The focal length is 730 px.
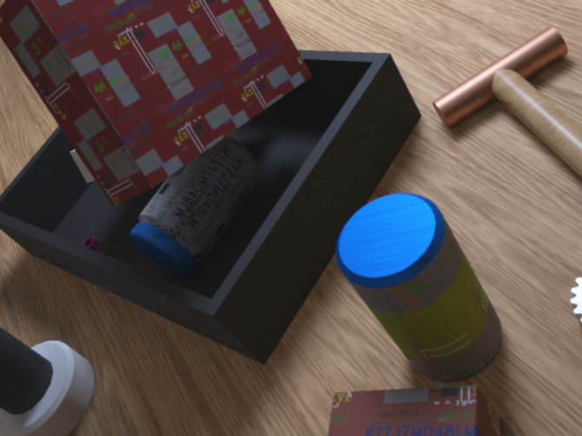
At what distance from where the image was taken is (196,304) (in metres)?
0.525

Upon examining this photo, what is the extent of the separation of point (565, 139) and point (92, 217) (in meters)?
0.497

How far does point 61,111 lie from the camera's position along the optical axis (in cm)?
52.2

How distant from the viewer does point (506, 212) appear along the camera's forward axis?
0.542 m

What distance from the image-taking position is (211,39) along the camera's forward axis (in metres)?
0.572

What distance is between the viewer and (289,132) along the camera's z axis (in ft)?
2.360

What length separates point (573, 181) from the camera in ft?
1.742

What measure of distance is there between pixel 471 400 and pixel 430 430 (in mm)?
27

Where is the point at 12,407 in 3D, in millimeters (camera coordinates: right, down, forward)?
(-231, 158, 595)

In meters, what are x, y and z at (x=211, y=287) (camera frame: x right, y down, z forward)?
(-0.069, 0.061, 0.636)

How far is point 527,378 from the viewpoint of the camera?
457 mm

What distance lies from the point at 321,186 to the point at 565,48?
0.227m

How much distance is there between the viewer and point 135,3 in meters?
0.531

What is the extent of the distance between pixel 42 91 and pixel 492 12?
41.7 cm

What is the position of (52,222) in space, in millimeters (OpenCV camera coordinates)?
(-270, 5, 813)

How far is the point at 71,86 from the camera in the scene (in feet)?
1.636
